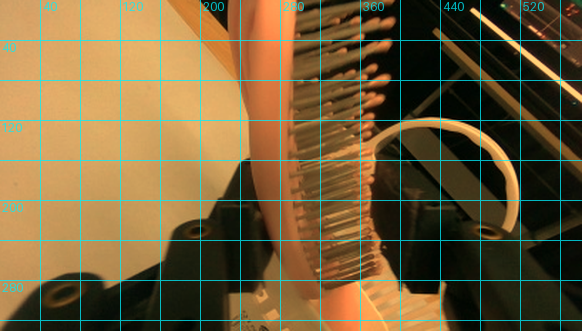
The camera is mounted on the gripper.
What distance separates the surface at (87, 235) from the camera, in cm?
17.2 cm

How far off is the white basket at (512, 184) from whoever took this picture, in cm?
15.4 cm

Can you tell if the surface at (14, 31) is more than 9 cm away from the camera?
yes

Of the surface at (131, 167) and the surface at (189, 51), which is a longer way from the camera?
the surface at (189, 51)

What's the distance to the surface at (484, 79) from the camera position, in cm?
86.7 cm

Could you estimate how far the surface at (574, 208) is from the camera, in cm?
126.7 cm

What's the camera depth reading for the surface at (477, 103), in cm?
138.5 cm

